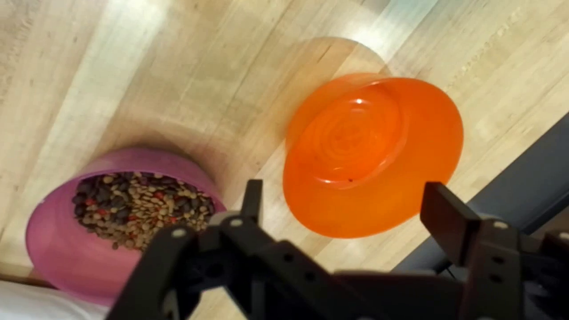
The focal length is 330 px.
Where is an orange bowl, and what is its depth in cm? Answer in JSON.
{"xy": [378, 200], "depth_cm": 26.2}
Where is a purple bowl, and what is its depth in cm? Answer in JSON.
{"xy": [71, 249], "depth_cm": 21.8}
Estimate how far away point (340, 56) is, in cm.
21.4
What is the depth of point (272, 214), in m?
0.277
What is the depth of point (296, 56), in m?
0.208
